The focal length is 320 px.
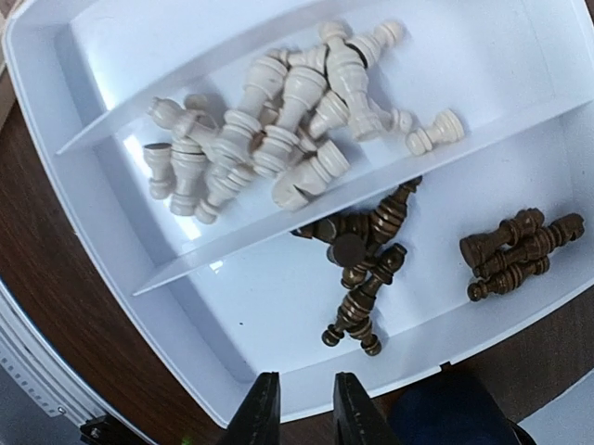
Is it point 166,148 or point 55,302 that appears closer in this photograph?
point 166,148

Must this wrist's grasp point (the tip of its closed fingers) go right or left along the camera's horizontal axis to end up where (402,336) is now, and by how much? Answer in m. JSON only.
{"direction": "right", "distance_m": 0.060}

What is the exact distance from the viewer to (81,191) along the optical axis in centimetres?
12.9

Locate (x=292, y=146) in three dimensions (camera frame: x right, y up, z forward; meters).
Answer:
(-0.004, 0.031, 0.131)

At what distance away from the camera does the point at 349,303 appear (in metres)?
0.16

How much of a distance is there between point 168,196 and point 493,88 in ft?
0.58

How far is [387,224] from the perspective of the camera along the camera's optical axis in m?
0.14

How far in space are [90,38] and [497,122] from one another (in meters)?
0.22

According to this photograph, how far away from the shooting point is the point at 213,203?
144 millimetres

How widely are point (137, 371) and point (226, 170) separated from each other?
7.32 inches

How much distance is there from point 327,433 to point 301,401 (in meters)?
0.09

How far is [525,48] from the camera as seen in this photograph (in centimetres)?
12.6

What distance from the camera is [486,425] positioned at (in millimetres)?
143

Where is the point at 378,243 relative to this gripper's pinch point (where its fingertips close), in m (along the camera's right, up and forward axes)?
(0.035, 0.043, 0.056)

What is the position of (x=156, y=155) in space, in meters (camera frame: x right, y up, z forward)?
(-0.069, 0.031, 0.136)

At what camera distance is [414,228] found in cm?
16.0

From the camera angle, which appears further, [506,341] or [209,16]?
[506,341]

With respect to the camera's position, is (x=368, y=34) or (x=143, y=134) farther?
(x=143, y=134)

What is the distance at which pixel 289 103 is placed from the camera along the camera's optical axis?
0.410 feet

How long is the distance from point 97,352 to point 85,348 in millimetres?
12

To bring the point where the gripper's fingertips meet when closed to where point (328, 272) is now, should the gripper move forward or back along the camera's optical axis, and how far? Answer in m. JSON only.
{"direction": "forward", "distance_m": 0.076}

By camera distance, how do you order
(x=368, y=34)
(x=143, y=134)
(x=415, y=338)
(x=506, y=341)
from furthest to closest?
(x=506, y=341), (x=415, y=338), (x=143, y=134), (x=368, y=34)

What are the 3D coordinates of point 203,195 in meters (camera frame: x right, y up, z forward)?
(-0.047, 0.012, 0.145)

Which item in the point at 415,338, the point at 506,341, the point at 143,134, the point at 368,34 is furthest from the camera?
the point at 506,341

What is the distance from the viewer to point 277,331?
180mm

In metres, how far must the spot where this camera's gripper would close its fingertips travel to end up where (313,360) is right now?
0.10

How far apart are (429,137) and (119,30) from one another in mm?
169
